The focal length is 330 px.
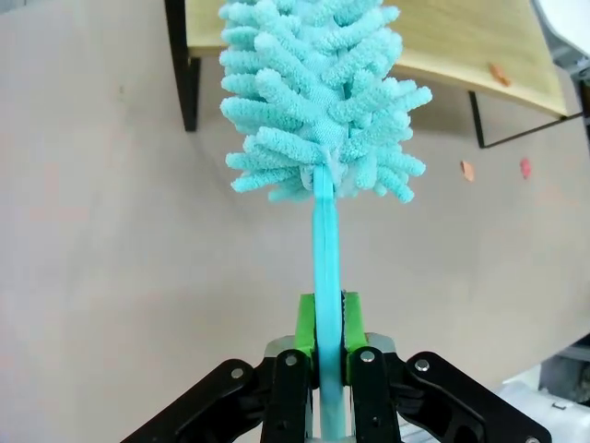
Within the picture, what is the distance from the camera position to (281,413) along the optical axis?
0.079m

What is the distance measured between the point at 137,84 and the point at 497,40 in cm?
38.7

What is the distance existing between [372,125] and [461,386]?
92 mm

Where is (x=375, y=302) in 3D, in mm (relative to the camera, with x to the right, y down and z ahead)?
(93, 89, 380)

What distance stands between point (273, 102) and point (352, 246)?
28.3 centimetres

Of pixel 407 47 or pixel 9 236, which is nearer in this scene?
pixel 407 47

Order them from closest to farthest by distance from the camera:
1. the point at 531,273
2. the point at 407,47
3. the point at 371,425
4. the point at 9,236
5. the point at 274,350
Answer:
the point at 371,425 → the point at 274,350 → the point at 407,47 → the point at 9,236 → the point at 531,273

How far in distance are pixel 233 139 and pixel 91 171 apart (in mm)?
161

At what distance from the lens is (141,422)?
0.998ft

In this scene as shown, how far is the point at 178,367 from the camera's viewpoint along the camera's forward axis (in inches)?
12.61

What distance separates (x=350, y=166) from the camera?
0.394ft

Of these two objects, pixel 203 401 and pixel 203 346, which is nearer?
pixel 203 401

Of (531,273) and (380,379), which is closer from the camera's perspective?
(380,379)

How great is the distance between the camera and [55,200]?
0.973 ft

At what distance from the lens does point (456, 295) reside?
41.0 cm

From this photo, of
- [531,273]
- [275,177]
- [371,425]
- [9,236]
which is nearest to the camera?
[371,425]

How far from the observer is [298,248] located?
1.182ft

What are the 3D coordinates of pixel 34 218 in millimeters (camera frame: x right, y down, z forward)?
(-290, -9, 289)

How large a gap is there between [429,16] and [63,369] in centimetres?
51.1

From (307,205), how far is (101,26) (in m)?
0.345

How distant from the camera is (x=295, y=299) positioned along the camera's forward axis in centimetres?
35.6

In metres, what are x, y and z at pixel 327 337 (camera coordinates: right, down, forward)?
(0.011, 0.039, 0.113)

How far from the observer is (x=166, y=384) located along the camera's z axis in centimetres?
31.5
